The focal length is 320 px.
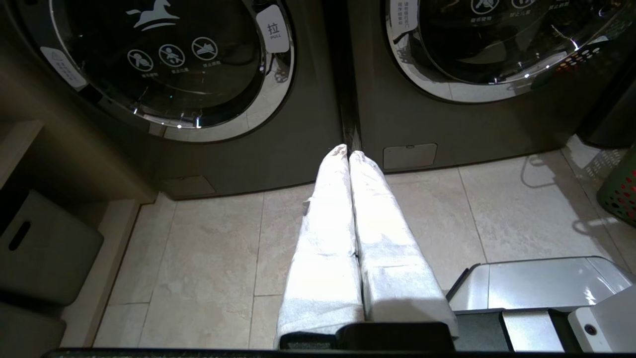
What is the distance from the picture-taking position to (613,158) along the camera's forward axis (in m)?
0.98

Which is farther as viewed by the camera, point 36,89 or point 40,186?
point 40,186

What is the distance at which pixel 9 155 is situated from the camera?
0.82 metres

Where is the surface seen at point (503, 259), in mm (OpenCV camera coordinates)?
(502, 216, 878)

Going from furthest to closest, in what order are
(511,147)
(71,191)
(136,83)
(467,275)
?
(71,191)
(511,147)
(136,83)
(467,275)

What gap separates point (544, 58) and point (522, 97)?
11.0 cm

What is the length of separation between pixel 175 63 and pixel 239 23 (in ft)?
0.61

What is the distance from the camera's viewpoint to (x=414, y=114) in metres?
0.87

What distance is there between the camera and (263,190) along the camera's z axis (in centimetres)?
116.0

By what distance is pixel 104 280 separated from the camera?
1034 millimetres

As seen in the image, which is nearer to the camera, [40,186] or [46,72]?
[46,72]

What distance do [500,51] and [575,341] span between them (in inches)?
24.27

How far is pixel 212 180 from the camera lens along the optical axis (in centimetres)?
109.3

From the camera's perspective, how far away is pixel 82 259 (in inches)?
40.64

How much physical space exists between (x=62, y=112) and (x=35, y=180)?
423mm

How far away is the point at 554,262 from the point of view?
0.62 meters

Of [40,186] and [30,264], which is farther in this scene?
[40,186]

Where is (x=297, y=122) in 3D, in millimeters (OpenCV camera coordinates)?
(-61, -160, 894)

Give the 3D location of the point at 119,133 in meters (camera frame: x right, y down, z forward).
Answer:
(-0.566, -0.134, 0.911)

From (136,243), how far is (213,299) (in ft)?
1.30

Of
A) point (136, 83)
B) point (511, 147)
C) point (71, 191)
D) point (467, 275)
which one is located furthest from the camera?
point (71, 191)

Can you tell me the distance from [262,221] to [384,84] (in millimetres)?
596

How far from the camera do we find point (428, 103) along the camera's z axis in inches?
32.86
